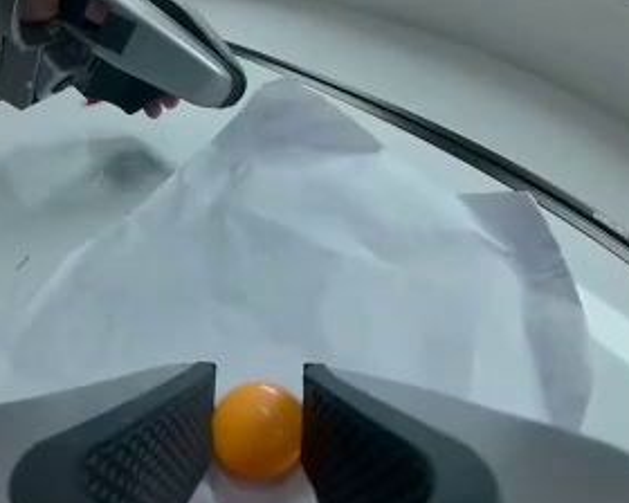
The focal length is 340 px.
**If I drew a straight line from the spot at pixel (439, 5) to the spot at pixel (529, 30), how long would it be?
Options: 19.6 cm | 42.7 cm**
42.7 cm

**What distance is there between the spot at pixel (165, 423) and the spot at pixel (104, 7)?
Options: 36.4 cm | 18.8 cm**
18.8 cm

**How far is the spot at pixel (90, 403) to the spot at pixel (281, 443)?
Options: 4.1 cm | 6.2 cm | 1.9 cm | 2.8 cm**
6.2 cm

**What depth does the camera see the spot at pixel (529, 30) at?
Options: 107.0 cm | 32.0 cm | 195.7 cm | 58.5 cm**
107.0 cm

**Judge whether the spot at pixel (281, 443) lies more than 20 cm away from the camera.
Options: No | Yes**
No

